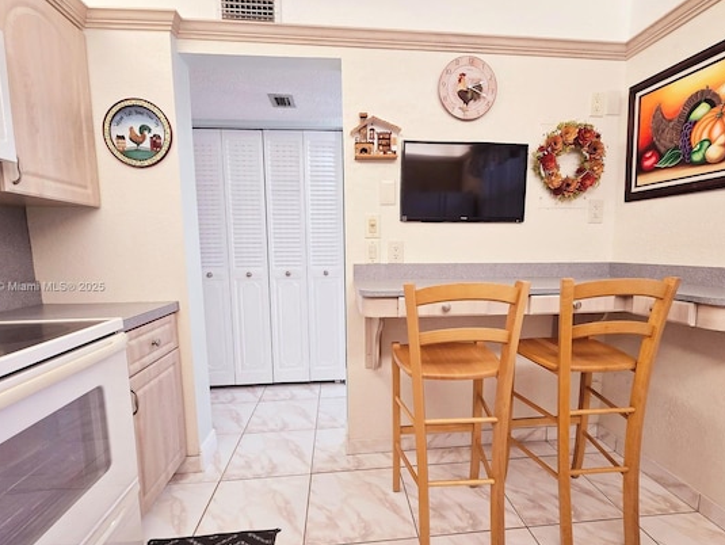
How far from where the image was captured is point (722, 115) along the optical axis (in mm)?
1500

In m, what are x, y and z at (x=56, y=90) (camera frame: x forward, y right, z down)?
(1.50, -1.25, -0.74)

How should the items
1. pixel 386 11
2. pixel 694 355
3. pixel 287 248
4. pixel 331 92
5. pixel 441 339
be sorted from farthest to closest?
1. pixel 287 248
2. pixel 331 92
3. pixel 386 11
4. pixel 694 355
5. pixel 441 339

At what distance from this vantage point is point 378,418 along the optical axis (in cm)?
204

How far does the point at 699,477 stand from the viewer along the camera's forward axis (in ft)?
5.06

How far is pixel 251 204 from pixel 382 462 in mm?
2099

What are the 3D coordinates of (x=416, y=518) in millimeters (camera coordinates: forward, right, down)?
(1517, 235, 1075)

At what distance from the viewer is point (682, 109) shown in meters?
1.67

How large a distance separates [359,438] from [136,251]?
155 centimetres

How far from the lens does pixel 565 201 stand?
6.74 ft

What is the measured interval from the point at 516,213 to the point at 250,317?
215 centimetres

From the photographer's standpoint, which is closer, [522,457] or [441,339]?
[441,339]

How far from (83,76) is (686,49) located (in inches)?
109

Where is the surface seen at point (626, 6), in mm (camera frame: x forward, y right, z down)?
(2011, 1435, -1440)

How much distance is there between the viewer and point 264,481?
1.79 m

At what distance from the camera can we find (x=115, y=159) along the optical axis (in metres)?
1.76

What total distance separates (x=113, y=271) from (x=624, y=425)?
2.82 metres

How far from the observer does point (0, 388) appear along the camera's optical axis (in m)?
0.77

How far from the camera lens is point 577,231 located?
2069mm

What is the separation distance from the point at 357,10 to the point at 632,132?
62.5 inches

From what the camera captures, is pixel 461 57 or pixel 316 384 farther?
pixel 316 384

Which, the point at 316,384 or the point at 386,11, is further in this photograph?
the point at 316,384

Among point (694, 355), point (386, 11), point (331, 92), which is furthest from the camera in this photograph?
point (331, 92)
